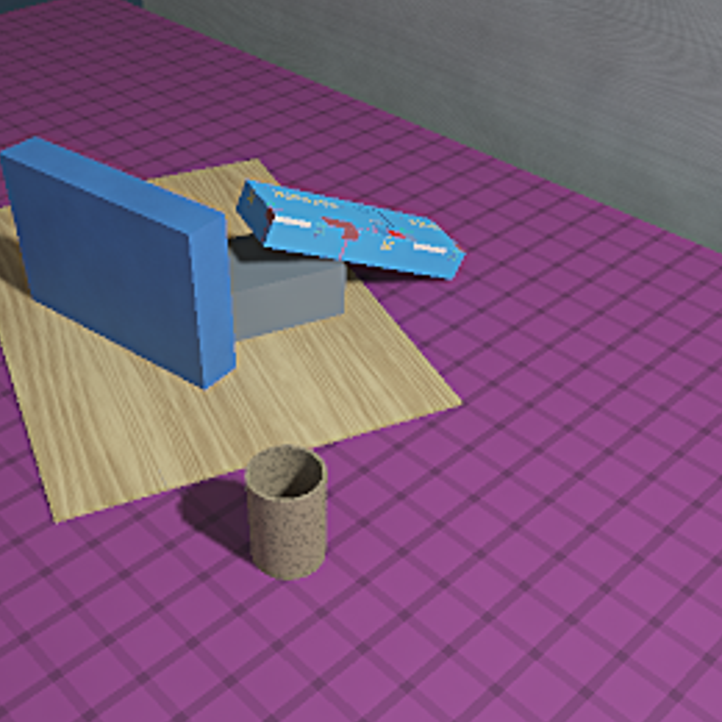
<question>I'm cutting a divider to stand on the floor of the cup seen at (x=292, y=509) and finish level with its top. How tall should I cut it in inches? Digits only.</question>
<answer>2.4</answer>
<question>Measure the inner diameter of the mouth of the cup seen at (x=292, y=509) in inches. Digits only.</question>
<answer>1.6</answer>
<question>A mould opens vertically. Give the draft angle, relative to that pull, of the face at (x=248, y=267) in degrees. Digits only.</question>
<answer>90</answer>
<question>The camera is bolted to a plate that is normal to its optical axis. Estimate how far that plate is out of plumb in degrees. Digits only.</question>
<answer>38</answer>
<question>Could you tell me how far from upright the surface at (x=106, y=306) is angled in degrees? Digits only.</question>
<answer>0</answer>
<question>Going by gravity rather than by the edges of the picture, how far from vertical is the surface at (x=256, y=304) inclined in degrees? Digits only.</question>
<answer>1</answer>
